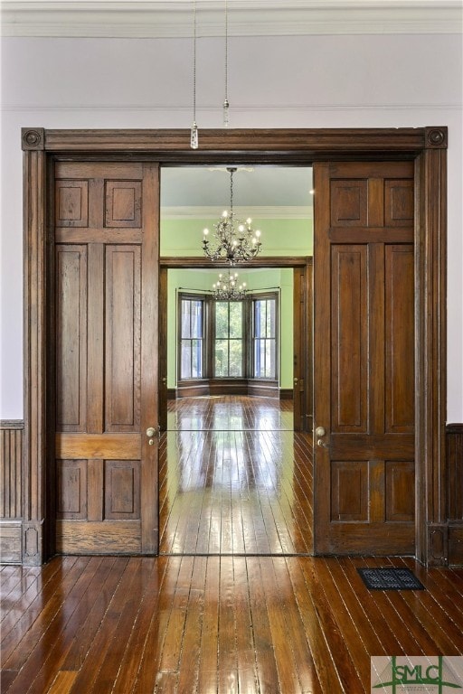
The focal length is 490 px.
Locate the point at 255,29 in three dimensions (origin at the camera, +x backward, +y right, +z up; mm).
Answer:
(-3465, 169, 2243)

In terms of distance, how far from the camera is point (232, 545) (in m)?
3.73

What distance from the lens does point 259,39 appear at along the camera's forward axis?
349 centimetres

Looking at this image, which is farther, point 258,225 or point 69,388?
point 258,225

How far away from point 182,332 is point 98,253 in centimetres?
949

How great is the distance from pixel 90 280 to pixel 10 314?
2.02 feet

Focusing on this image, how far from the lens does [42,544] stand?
342 centimetres

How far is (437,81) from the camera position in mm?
3486

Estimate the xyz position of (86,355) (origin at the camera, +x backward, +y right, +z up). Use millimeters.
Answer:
(-3641, -1076, -64)

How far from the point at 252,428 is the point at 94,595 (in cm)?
618

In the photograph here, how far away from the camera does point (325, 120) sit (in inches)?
137

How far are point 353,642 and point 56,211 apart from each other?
3337mm

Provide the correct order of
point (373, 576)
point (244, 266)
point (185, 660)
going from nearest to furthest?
1. point (185, 660)
2. point (373, 576)
3. point (244, 266)

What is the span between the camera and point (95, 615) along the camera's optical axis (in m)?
2.74

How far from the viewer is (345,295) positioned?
11.9 feet

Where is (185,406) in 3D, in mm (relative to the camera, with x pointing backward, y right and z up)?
(-11969, -1113, -1444)

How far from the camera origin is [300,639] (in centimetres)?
251

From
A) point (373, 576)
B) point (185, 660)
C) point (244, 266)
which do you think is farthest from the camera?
point (244, 266)

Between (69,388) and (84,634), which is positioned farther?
(69,388)

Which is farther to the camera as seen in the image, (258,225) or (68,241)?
(258,225)

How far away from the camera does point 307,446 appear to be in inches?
296

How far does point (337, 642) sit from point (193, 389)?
11.2m

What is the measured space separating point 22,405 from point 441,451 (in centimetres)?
299
